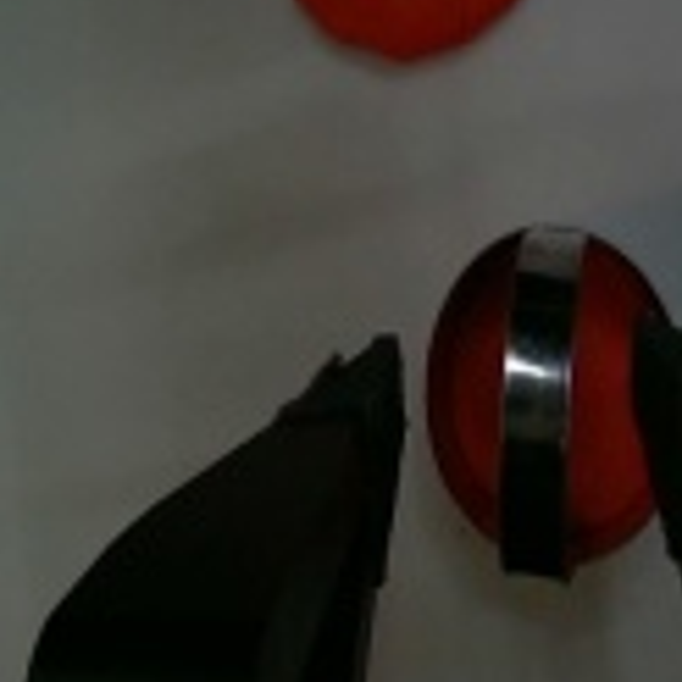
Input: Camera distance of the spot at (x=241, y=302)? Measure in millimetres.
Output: 224 millimetres
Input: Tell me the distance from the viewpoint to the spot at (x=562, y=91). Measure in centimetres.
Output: 19.7 centimetres
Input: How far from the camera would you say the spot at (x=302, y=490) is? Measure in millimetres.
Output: 97 millimetres
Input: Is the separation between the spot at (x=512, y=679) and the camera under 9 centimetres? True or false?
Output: false
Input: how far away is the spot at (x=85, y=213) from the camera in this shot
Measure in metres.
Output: 0.238 metres
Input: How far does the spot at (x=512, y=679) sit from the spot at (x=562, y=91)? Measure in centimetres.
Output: 10.4 centimetres
